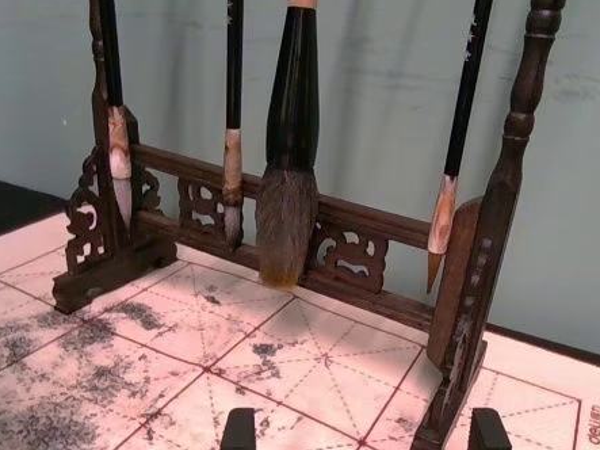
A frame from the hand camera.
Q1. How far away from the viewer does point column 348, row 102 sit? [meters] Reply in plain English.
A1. The distance from the camera to point column 348, row 102 is 0.390 meters.

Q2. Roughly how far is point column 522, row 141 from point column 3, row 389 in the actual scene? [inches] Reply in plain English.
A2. The distance of point column 522, row 141 from point column 3, row 389 is about 11.5 inches.

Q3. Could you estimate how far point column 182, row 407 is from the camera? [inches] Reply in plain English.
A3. The distance between the lens and point column 182, row 407 is 11.2 inches.

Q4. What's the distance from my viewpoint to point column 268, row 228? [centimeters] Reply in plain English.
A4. Point column 268, row 228 sits 27.5 centimeters from the camera.

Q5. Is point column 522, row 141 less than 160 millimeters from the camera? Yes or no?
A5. no

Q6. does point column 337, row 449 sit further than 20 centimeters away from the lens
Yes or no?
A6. yes

